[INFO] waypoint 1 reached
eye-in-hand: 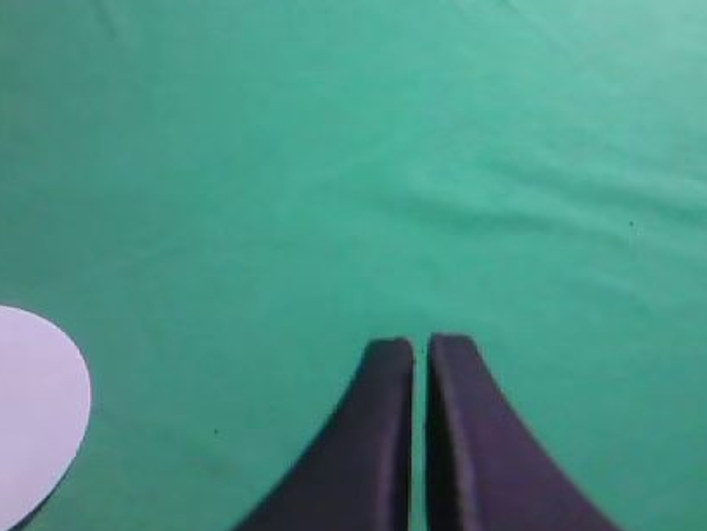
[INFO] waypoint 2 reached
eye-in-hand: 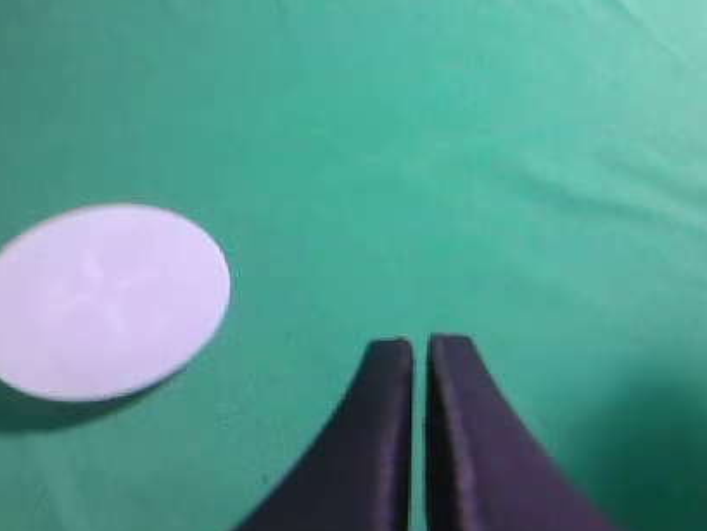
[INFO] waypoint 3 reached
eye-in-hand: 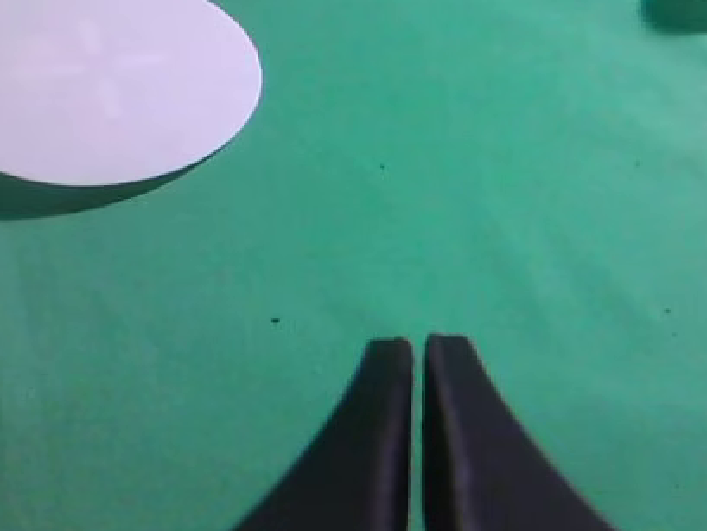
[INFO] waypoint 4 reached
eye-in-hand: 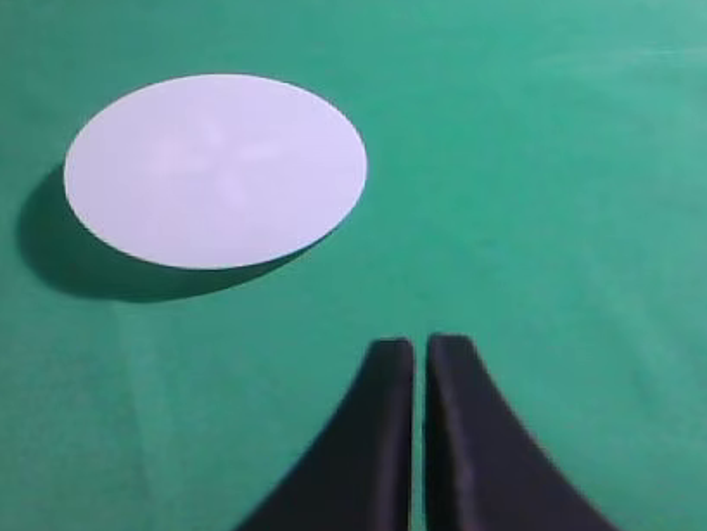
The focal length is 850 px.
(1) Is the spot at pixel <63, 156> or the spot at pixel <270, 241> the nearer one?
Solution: spot at pixel <270, 241>
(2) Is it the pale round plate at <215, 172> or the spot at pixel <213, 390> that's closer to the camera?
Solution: spot at pixel <213, 390>
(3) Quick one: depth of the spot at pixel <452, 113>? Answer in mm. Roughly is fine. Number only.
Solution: 369
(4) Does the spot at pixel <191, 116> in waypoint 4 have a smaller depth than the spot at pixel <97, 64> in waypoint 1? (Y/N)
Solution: Y
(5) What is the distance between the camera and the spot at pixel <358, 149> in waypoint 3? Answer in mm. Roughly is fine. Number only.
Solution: 302
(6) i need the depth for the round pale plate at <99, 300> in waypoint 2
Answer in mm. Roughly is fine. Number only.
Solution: 427
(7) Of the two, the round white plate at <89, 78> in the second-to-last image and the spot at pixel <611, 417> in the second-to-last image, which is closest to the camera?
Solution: spot at pixel <611, 417> in the second-to-last image
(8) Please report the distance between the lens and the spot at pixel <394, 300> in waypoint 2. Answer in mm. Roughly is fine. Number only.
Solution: 416
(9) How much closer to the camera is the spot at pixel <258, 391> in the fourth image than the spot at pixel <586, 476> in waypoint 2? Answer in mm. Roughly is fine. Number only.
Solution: 71
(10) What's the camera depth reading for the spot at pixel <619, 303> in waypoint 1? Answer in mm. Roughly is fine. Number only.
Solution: 373
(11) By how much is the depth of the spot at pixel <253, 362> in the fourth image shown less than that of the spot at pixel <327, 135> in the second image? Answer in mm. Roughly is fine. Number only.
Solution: 218
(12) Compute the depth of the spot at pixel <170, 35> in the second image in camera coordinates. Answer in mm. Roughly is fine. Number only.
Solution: 592
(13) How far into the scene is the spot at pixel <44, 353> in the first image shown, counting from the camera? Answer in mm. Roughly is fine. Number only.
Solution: 389
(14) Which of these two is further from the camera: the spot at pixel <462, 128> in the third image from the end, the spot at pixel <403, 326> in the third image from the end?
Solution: spot at pixel <462, 128> in the third image from the end
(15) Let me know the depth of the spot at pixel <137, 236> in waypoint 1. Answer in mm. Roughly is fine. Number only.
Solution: 432
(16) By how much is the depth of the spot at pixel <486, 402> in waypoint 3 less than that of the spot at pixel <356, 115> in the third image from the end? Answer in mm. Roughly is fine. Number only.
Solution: 416
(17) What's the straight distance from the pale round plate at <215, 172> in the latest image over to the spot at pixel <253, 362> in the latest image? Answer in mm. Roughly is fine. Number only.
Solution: 94
